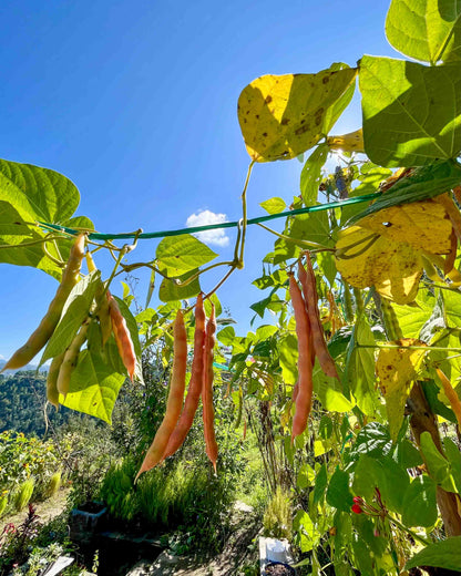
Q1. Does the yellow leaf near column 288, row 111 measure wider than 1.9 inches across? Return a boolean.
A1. True

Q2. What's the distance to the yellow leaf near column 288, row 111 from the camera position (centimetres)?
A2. Roughly 30.1 centimetres.

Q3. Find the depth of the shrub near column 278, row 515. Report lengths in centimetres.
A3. Roughly 219.0 centimetres.

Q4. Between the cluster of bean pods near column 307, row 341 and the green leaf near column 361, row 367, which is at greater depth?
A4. The green leaf.

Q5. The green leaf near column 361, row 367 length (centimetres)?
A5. Roughly 9.5 centimetres.

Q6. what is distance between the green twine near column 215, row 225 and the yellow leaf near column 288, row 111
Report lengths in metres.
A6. Roughly 0.119 metres.

